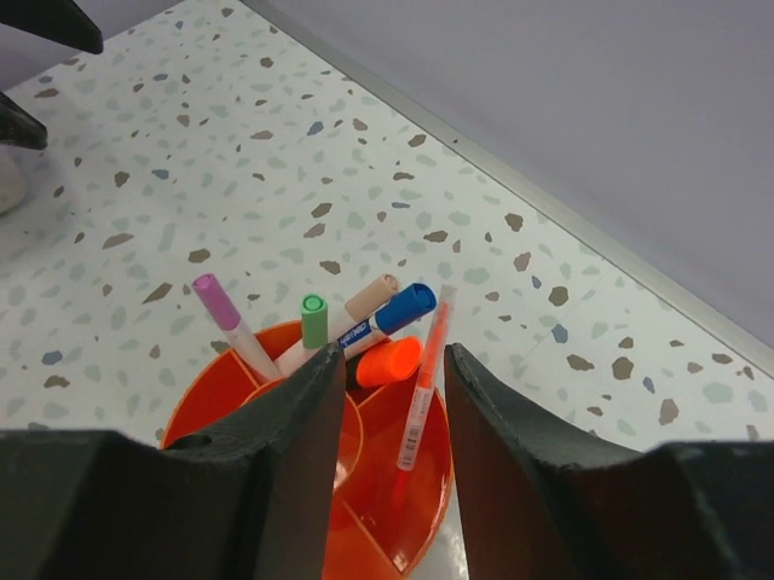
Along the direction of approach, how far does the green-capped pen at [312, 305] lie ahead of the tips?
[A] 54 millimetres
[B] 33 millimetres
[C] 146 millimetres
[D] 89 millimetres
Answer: [A] 54 millimetres
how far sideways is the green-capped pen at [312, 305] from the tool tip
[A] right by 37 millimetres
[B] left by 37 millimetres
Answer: [B] left by 37 millimetres
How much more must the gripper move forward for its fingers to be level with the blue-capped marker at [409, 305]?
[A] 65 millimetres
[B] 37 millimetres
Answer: [A] 65 millimetres
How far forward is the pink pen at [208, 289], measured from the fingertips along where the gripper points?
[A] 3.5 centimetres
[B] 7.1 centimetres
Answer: [B] 7.1 centimetres
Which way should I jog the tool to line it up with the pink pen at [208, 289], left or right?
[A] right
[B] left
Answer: [B] left
